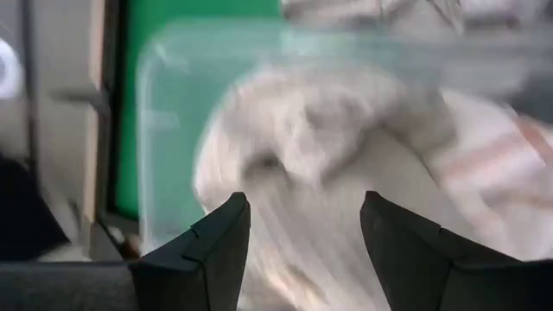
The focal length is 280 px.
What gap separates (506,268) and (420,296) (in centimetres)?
2.8

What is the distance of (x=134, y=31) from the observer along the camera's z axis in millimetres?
314

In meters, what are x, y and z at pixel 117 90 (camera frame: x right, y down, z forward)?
(-0.189, -0.079, 0.325)

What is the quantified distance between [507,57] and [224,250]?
0.26 m

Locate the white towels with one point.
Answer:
[346, 164]

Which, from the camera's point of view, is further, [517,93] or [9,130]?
[9,130]

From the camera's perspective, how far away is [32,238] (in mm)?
1360

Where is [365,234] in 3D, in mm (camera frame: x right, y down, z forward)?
(31, 27, 99)

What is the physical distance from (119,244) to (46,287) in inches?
14.69

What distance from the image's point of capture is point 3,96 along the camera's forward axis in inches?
57.49

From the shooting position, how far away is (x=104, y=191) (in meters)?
0.35

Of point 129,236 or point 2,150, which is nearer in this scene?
point 129,236

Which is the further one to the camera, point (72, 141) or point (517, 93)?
point (72, 141)

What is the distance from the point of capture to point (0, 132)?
1538 millimetres

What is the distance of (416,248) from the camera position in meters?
0.07

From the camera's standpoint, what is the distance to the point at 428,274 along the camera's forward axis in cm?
6.4

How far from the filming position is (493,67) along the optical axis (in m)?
0.22

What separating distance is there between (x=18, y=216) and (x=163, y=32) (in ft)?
5.33
